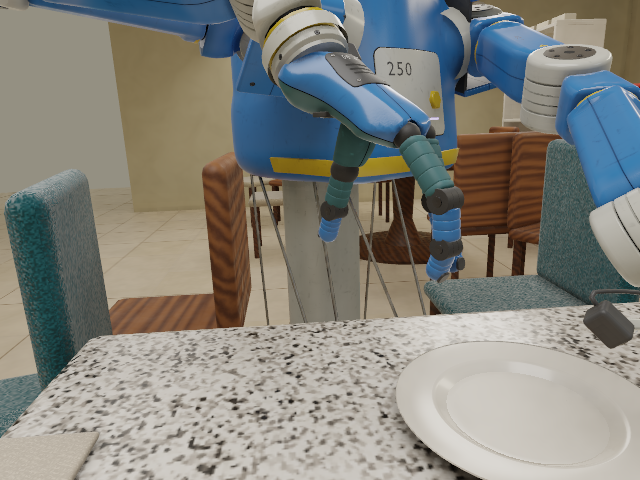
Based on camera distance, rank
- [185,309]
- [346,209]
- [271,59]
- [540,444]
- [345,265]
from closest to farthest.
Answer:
[271,59] < [346,209] < [540,444] < [345,265] < [185,309]

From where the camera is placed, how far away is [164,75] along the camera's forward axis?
18.446 ft

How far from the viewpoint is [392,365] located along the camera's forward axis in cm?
57.7

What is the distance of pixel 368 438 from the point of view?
1.464 feet

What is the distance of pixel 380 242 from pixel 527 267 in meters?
1.172

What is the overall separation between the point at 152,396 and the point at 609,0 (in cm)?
728.8

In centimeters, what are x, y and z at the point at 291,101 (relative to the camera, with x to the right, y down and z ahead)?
(-2.1, -10.0, 32.8)

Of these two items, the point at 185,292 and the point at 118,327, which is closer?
the point at 118,327

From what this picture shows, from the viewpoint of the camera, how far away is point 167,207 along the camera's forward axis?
19.759 feet

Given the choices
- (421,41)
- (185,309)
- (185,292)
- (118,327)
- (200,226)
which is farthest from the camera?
(200,226)

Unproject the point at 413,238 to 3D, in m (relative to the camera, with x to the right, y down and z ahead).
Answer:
(0.776, -0.012, 3.781)

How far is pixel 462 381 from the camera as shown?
1.730ft

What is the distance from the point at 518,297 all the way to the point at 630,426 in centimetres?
110.9

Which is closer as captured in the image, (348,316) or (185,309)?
(348,316)

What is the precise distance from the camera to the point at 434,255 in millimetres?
281

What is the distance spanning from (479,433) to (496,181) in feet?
7.095

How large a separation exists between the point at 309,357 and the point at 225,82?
5.638 m

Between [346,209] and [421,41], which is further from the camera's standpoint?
[421,41]

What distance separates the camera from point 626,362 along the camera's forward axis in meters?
0.565

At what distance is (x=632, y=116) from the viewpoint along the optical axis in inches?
16.42

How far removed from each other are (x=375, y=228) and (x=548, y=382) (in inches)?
163.07

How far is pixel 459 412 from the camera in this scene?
47.3 cm

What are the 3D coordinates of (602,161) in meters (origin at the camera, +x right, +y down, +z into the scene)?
(0.249, -0.069, 0.401)
